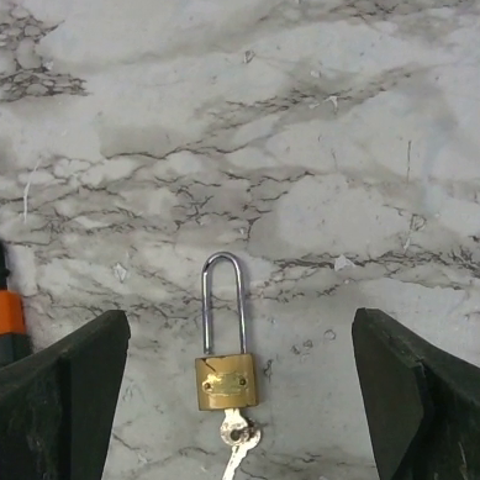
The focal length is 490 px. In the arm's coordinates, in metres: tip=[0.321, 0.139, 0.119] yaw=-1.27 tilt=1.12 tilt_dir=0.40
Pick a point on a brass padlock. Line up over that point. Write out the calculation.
Brass padlock: at (226, 378)
Going straight down, the gripper lands at: (288, 339)
Gap right in the image ≈ -0.030 m
Gap up in the image ≈ -0.019 m
Image right, in the arm's axes = (cos(yaw), sin(yaw)) = (cos(-1.27), sin(-1.27)) = (0.296, -0.955)
Image up, in the arm's axes = (-sin(yaw), cos(yaw)) = (0.955, 0.296)
Move = gap right * image right + gap up * image up = -0.030 * (0.296, -0.955) + (-0.019) * (0.955, 0.296) = (-0.027, 0.023) m
New position = tip + move = (0.321, 0.139) + (-0.027, 0.023) = (0.294, 0.162) m
Distance to move = sqrt((-0.027)^2 + 0.023^2) = 0.035 m
Lined up already (within 0.02 m)? 0.035 >= 0.02, so no
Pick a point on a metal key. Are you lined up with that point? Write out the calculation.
Metal key: at (237, 431)
Going straight down, the gripper lands at: (288, 339)
Gap right in the image ≈ -0.027 m
Gap up in the image ≈ -0.045 m
Image right, in the arm's axes = (cos(yaw), sin(yaw)) = (cos(-1.27), sin(-1.27)) = (0.296, -0.955)
Image up, in the arm's axes = (-sin(yaw), cos(yaw)) = (0.955, 0.296)
Move = gap right * image right + gap up * image up = -0.027 * (0.296, -0.955) + (-0.045) * (0.955, 0.296) = (-0.051, 0.012) m
New position = tip + move = (0.321, 0.139) + (-0.051, 0.012) = (0.270, 0.151) m
Distance to move = sqrt((-0.051)^2 + 0.012^2) = 0.052 m
Lined up (within 0.02 m)? 0.052 >= 0.02, so no
